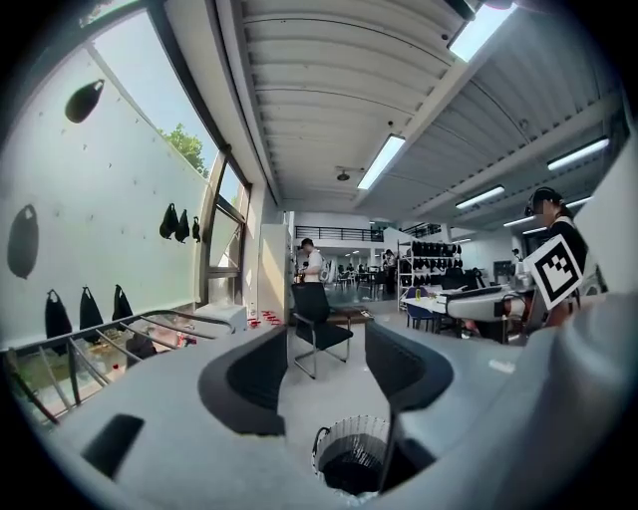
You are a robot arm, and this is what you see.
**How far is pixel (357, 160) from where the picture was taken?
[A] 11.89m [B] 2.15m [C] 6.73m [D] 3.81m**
B

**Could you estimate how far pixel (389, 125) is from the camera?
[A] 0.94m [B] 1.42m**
B

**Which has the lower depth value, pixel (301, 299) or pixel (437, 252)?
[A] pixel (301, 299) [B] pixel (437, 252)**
A

